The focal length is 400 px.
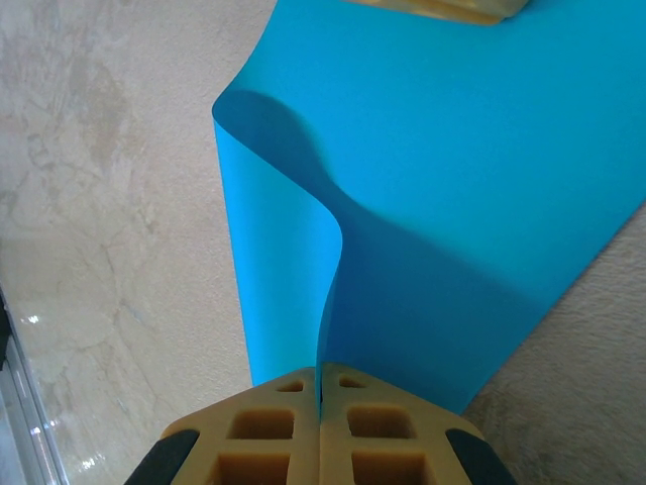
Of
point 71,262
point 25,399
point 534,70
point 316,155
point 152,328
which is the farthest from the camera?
point 25,399

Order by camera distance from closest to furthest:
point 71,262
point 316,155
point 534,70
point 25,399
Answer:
point 534,70 < point 316,155 < point 71,262 < point 25,399

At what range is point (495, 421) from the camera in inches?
3.03

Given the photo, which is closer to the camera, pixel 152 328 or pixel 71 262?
pixel 152 328

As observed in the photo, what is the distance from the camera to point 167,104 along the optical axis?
14.8 cm

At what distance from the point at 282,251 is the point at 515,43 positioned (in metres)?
0.065

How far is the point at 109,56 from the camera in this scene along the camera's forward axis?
0.177 meters

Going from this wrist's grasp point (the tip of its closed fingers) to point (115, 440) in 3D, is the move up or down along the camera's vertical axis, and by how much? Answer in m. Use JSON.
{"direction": "down", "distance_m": 0.062}

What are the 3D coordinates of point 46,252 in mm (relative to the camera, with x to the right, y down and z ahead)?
(-169, 7, 243)

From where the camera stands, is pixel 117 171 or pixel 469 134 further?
pixel 117 171

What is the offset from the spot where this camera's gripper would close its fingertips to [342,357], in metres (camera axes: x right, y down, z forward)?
(0.004, -0.007, -0.002)

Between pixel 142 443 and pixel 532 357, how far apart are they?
0.549 feet

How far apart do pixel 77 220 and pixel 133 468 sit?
126 millimetres

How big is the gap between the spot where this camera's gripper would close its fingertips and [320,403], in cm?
2.2

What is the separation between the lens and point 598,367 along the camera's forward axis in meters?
0.066

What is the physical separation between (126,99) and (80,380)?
0.153 meters

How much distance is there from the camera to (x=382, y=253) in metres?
0.084

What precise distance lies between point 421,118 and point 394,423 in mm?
58

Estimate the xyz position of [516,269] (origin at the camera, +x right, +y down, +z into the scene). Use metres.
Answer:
(0.035, 0.005, 0.070)

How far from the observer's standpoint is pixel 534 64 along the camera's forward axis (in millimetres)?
65

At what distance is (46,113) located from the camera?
23.2 centimetres

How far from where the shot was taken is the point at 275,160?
100 millimetres

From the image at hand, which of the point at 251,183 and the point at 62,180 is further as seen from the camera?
the point at 62,180

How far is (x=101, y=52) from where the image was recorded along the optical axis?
0.182m

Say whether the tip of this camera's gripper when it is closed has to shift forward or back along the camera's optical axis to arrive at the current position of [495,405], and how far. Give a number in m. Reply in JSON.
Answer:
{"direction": "back", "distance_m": 0.017}

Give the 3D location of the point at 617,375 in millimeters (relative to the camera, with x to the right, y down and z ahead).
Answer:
(48, 22, 64)

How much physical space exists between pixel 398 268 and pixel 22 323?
31.1 centimetres
